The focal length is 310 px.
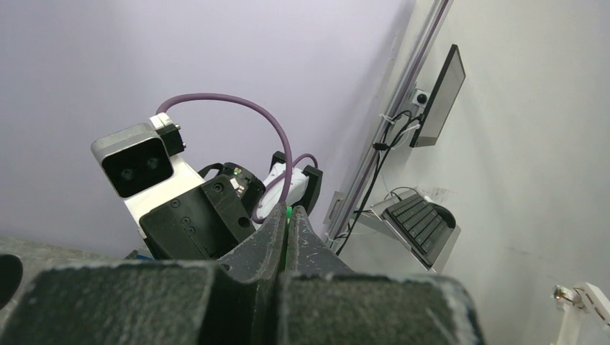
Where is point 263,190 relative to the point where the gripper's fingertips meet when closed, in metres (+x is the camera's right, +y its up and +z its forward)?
(-0.039, -0.001, 0.195)

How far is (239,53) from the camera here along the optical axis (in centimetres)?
69.8

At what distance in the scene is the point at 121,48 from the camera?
2.108 feet

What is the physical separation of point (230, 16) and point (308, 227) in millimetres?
680

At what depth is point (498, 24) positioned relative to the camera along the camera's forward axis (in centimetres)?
89.5

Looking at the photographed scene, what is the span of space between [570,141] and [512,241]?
438 millimetres

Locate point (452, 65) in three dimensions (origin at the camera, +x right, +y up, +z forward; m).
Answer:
(0.303, 0.223, 0.629)

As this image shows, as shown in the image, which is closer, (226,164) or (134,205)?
(134,205)

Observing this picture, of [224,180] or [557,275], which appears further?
[557,275]

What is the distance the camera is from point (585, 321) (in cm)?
85.8

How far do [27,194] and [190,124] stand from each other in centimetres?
41.5

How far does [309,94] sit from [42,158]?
629 millimetres

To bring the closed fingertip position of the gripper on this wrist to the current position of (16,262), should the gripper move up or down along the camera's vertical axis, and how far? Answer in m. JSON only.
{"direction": "down", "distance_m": 0.144}

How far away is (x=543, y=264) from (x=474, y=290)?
0.329 meters

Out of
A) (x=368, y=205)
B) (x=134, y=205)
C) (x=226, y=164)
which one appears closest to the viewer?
(x=134, y=205)

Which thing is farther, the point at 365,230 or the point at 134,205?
the point at 365,230

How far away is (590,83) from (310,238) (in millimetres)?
1368

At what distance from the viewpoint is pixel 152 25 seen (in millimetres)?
639

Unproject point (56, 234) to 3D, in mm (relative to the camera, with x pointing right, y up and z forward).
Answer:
(-616, -150, 763)

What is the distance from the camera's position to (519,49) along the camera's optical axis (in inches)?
36.91

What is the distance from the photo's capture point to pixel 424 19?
76.3 centimetres

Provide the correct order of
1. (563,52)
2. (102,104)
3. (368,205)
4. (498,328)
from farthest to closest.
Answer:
(498,328), (563,52), (368,205), (102,104)

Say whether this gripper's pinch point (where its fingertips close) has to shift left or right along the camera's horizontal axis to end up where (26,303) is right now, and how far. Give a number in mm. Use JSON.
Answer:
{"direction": "left", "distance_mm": 22}

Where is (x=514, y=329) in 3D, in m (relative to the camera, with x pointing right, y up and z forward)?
(1.040, -0.766, 1.516)

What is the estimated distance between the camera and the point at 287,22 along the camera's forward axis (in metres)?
0.698

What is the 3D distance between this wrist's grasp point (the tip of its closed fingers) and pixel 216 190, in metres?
0.097

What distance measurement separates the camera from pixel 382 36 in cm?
74.9
